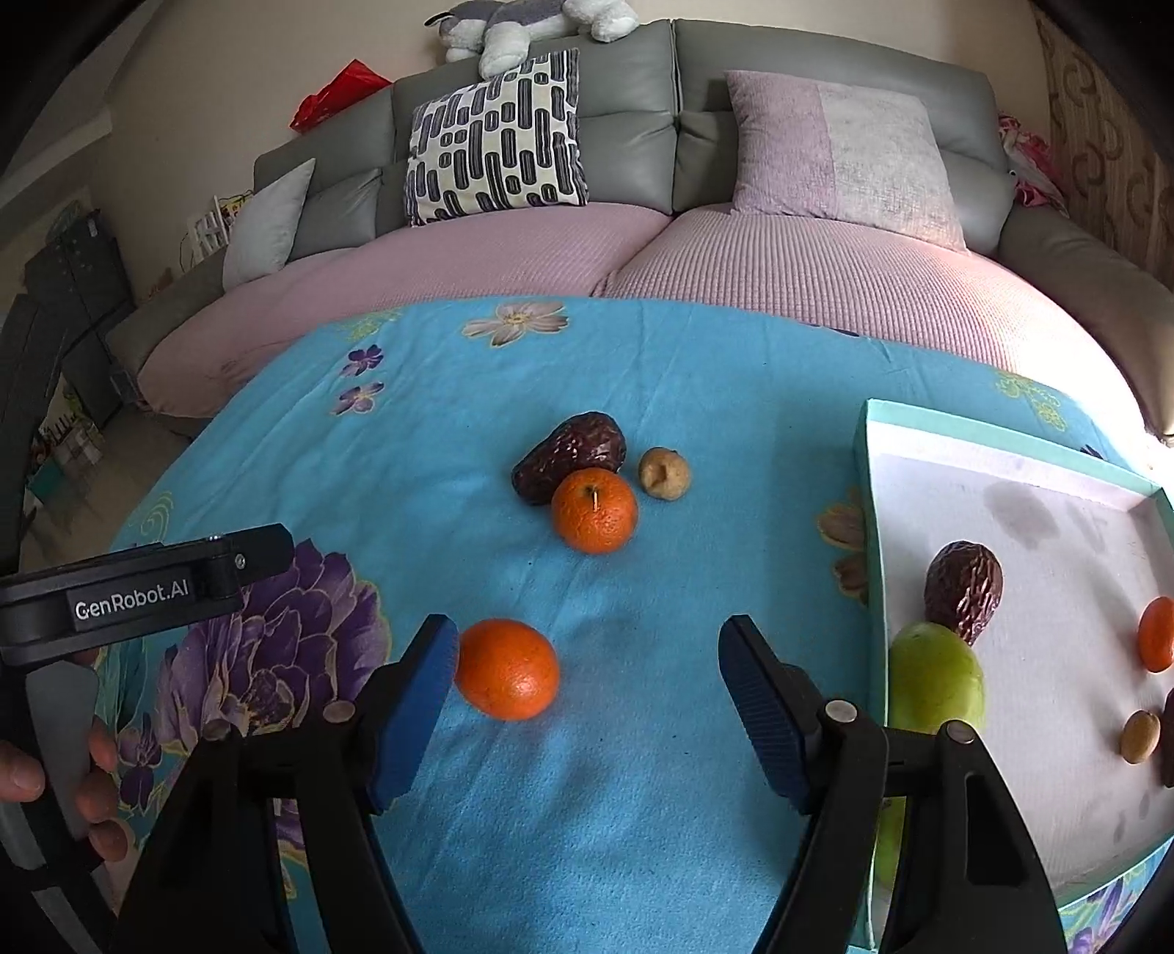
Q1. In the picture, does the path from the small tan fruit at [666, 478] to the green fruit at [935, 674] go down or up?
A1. down

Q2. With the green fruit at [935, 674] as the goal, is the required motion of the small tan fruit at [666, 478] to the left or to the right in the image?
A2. right

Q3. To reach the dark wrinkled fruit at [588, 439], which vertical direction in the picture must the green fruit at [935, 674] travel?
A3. up

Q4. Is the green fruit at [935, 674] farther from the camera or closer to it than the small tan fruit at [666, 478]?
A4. closer

